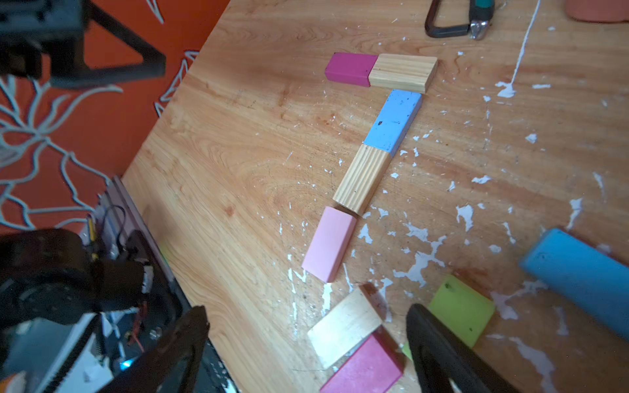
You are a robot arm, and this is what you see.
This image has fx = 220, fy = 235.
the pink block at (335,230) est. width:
31 millimeters
